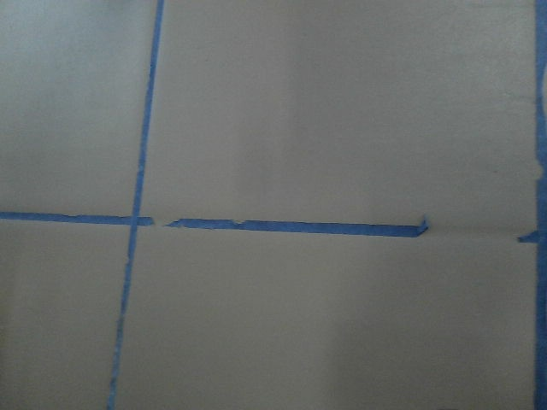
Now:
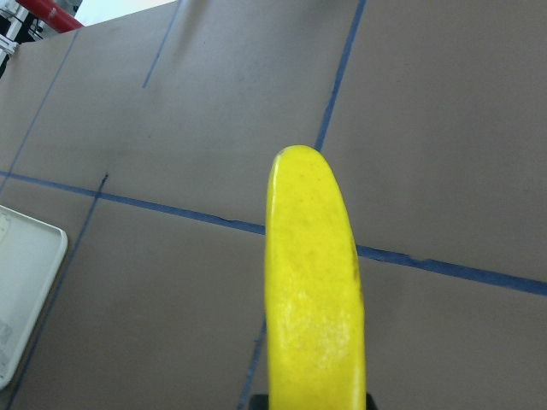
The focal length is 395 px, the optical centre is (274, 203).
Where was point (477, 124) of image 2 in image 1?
[270, 98]
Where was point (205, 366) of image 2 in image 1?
[76, 355]
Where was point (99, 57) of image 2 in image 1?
out of view
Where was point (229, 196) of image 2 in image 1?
[68, 191]
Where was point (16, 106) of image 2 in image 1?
out of view
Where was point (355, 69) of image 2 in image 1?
[167, 51]
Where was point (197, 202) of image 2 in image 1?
[38, 202]
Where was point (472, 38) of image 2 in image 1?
[259, 17]
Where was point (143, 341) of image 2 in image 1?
[11, 348]
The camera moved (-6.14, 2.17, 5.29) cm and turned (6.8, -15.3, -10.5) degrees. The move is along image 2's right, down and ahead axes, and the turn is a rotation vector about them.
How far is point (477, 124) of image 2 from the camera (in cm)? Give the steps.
Same point in image 1: (270, 98)
Lens distortion: small
Without the rotation = (270, 98) rotated by (-6.8, 15.3, 10.5) degrees = (392, 155)
Parallax in x = 392 - 477 = -85 px
Pixels from centre = 392 - 274 = 118 px
Depth = (focal length × move right - pixels from centre × move ahead) / parallax = (395 × (-6.14) - 118 × 5.29) / (-85) = (-2425.3 - 624.22) / (-85) = -3049.52 / (-85) = 35.9 cm
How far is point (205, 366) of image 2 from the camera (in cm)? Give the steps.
Same point in image 1: (76, 355)
Lens distortion: small
Without the rotation = (76, 355) rotated by (-6.8, 15.3, 10.5) degrees = (162, 365)
Parallax in x = 162 - 205 = -43 px
Pixels from centre = 162 - 274 = -112 px
Depth = (focal length × move right - pixels from centre × move ahead) / parallax = (395 × (-6.14) - (-112) × 5.29) / (-43) = (-2425.3 - (-592.48)) / (-43) = -1832.82 / (-43) = 42.6 cm
